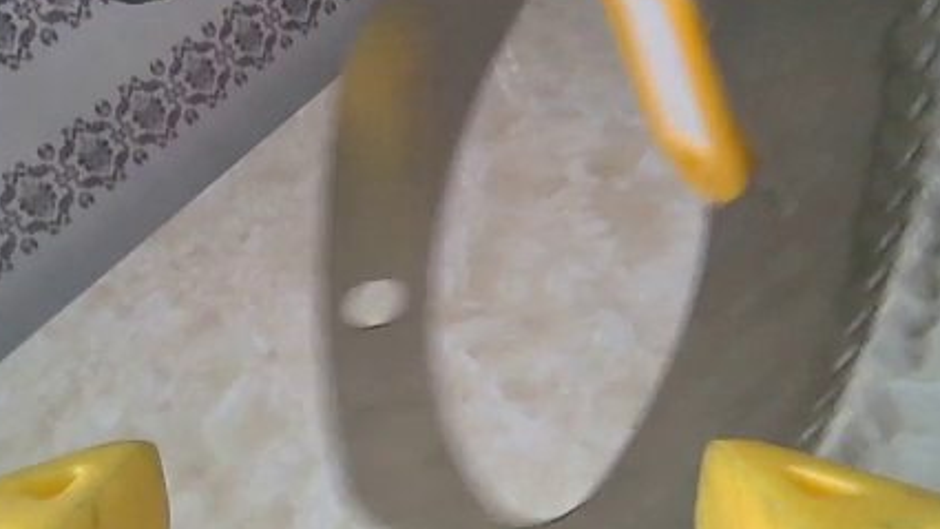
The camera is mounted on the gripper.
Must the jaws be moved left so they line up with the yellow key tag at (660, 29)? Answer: Nope.
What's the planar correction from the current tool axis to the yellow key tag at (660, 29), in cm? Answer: Right 3.3 centimetres, up 3.5 centimetres.
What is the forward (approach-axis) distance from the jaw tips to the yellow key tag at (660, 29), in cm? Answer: 5.1 centimetres.
